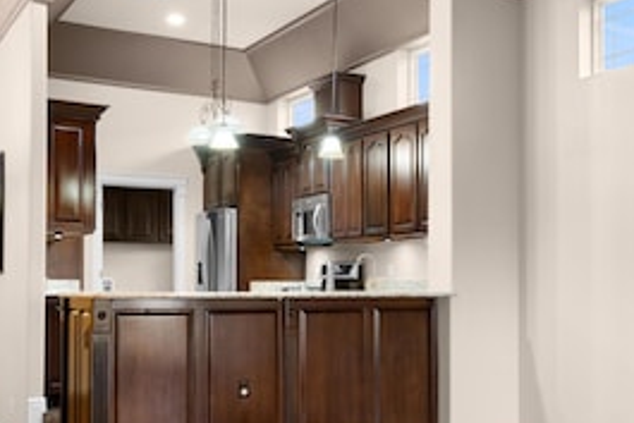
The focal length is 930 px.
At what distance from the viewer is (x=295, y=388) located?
5500mm

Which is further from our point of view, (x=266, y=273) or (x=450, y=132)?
(x=266, y=273)

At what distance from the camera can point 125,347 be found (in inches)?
201

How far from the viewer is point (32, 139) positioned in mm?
6823

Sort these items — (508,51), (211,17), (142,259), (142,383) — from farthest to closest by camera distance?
1. (142,259)
2. (211,17)
3. (508,51)
4. (142,383)

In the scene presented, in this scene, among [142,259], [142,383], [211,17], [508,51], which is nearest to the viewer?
[142,383]

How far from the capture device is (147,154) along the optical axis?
953 cm

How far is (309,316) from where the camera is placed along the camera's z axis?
5608 mm

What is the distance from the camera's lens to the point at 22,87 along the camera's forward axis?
23.2 ft

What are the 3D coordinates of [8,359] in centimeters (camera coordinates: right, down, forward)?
(-228, 113, 731)

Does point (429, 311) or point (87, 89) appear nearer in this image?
point (429, 311)

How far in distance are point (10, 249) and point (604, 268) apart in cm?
439

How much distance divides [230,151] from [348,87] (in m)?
1.39

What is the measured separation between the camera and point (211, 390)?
17.3 ft

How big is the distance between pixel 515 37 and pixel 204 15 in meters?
3.29

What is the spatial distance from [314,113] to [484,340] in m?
3.72

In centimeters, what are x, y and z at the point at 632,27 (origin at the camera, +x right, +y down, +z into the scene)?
(191, -112, 555)

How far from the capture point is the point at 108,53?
30.3 ft

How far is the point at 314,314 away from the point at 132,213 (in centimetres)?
537

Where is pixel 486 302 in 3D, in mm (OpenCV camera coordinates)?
(1104, 588, 5956)

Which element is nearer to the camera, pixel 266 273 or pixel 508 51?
pixel 508 51

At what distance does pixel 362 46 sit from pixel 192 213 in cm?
264

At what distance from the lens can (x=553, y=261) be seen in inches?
229
